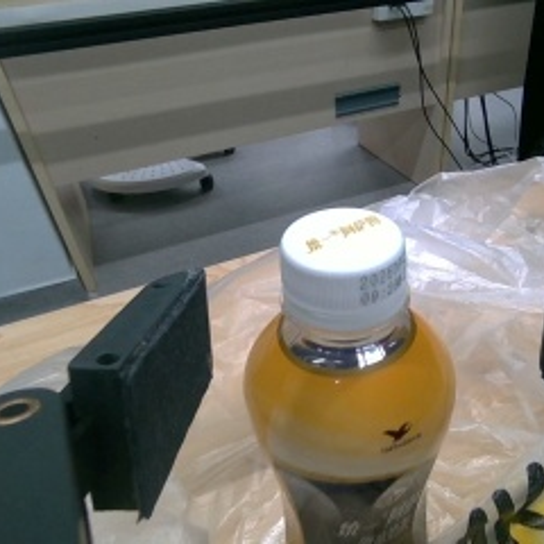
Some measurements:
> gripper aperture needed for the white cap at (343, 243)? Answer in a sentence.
The true width of the white cap at (343, 243) is 2.8 cm.
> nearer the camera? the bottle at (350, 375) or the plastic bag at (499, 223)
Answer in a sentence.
Comparing the bottle at (350, 375) with the plastic bag at (499, 223), the nearer to the camera is the bottle.
